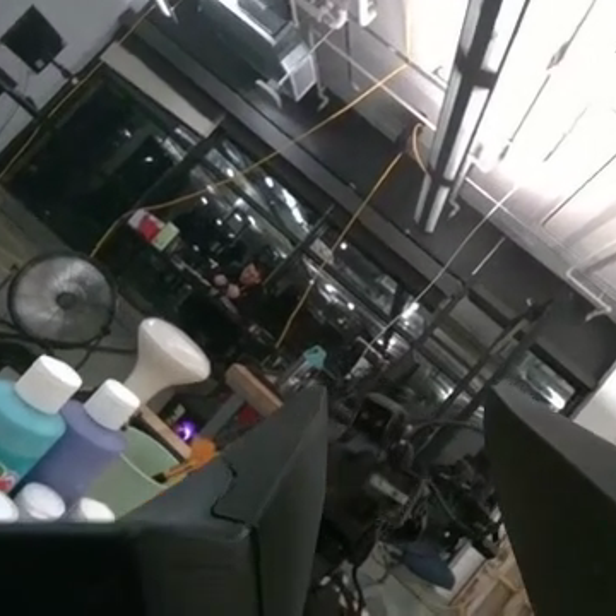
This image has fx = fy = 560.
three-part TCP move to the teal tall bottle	7.9 inches to the left, 4.0 inches down, 6.1 inches forward
